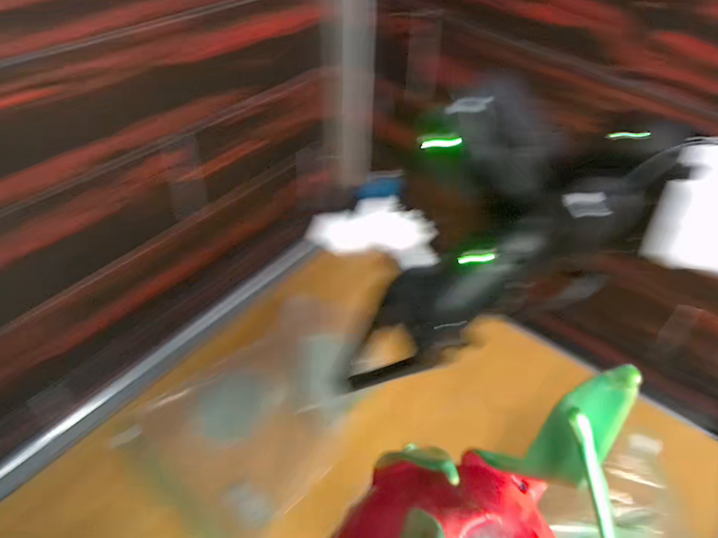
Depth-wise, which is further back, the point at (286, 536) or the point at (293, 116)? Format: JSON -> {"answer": "point at (293, 116)"}
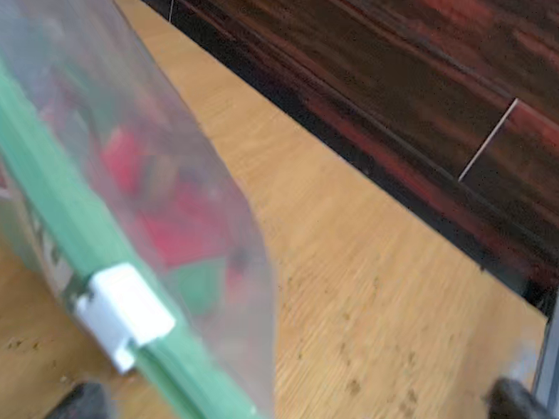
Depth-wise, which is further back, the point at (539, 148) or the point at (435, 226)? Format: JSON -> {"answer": "point at (435, 226)"}
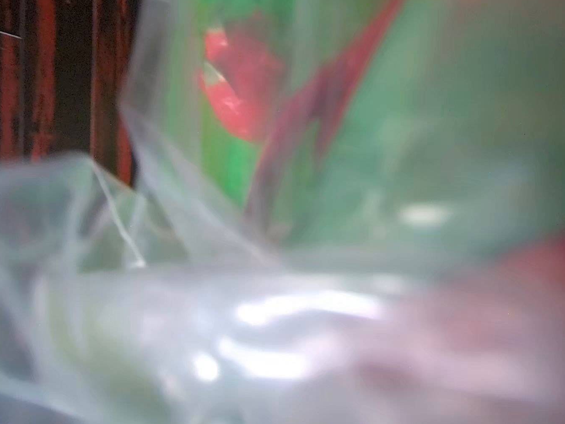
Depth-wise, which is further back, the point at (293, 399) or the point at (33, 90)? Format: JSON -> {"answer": "point at (33, 90)"}
